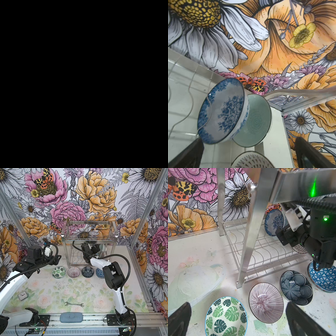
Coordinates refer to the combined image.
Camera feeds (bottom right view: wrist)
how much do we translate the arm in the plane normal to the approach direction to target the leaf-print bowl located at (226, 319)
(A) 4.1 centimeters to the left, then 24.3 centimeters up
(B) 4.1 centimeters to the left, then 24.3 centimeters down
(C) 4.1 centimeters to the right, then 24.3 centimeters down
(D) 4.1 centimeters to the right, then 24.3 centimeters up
B

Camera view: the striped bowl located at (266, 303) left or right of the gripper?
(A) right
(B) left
A

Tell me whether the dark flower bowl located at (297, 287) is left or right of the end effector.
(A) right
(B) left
A

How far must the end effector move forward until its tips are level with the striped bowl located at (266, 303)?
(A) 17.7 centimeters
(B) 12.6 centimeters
A

